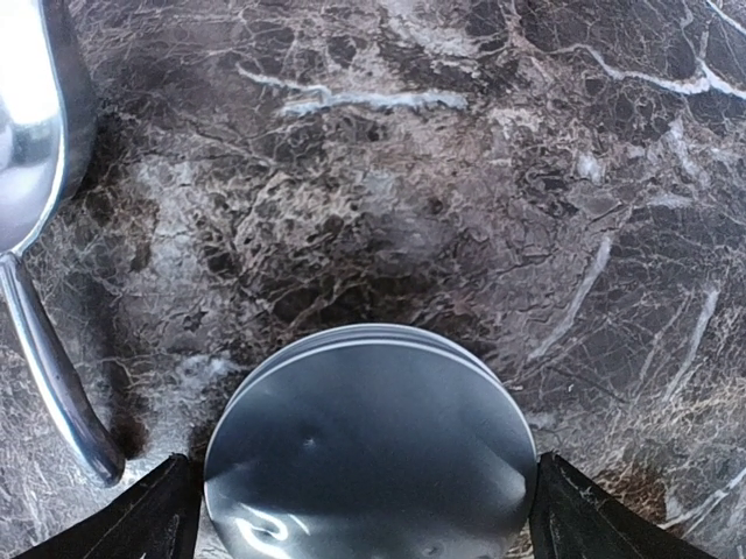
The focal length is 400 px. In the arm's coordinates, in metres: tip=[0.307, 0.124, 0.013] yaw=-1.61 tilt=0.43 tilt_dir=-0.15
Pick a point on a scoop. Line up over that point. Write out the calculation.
Scoop: pixel (29, 122)
Where the gripper would land: (363, 482)
Error right in the picture ≈ -0.091 m
Error up in the picture ≈ 0.095 m
Picture right, in the arm's axes = (cos(yaw), sin(yaw)) = (cos(-1.61), sin(-1.61)) = (-0.039, -0.999)
Picture up, in the arm's axes = (-sin(yaw), cos(yaw)) = (0.999, -0.039)
Move = error right × picture right + error up × picture up = -0.091 × (-0.039, -0.999) + 0.095 × (0.999, -0.039) = (0.098, 0.087) m
New position = tip + move = (0.307, 0.124) + (0.098, 0.087) = (0.405, 0.211) m
Length of the move = √(0.098² + 0.087²) = 0.131 m
Already lined up (within 0.02 m)? 0.131 ≥ 0.02, so no
